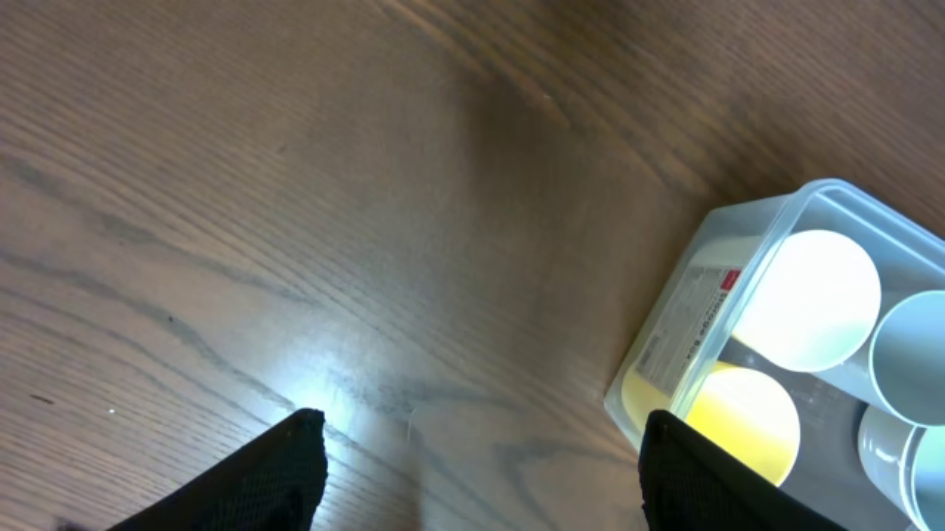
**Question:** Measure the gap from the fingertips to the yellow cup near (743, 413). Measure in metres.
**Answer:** 0.220 metres

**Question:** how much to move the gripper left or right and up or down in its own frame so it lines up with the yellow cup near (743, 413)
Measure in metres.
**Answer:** Right 0.144 metres, down 0.111 metres

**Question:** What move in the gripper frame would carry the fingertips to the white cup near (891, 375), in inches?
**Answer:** Right 9.2 inches, down 4.0 inches, forward 5.6 inches

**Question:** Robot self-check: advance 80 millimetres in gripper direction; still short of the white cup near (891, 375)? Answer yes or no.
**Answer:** Yes

